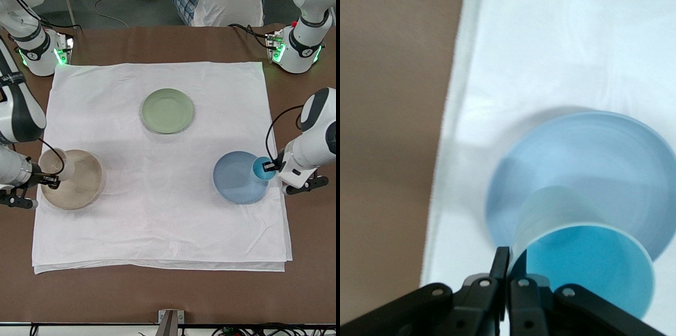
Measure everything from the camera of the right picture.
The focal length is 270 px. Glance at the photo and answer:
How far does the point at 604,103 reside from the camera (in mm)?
250

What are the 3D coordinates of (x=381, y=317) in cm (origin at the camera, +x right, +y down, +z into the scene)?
(-4.4, 5.2, 9.6)

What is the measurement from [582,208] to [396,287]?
0.837 feet

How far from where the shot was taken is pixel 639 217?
28.1 cm

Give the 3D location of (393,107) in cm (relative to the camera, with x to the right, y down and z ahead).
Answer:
(-10.8, -5.7, 26.4)

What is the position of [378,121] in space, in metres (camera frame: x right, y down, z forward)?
(-0.124, -0.045, 0.269)

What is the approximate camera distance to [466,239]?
30.5cm

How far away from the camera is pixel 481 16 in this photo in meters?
0.23

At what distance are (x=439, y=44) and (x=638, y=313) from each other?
0.26 metres

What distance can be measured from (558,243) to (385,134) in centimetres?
19.8

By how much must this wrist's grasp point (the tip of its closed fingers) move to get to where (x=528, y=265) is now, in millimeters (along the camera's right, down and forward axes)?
(15, 16, 56)

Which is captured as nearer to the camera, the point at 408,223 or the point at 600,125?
the point at 600,125

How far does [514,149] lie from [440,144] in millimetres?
73

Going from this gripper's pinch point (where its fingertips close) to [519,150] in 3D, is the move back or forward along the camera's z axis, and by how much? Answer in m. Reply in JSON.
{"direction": "forward", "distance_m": 0.100}

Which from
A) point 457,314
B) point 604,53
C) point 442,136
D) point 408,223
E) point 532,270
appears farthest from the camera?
point 408,223

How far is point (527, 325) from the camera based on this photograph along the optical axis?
84mm

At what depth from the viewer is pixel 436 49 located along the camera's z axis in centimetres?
24.6

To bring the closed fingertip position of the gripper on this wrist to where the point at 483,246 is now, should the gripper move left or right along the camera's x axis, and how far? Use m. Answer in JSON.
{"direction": "left", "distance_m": 0.029}

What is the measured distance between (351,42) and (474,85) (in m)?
0.11

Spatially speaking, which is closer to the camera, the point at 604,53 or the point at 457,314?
the point at 457,314

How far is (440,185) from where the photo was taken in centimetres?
28.6

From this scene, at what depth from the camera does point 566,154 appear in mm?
264

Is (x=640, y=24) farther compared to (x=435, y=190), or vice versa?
(x=435, y=190)

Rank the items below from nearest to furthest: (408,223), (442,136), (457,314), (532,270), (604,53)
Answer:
(457,314), (532,270), (604,53), (442,136), (408,223)

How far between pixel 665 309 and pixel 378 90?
0.42m

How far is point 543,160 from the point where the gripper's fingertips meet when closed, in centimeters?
12.9

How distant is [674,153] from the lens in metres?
0.26
